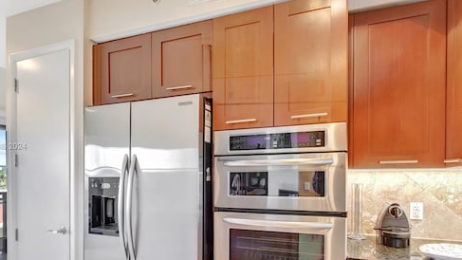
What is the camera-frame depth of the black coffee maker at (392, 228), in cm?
177.1
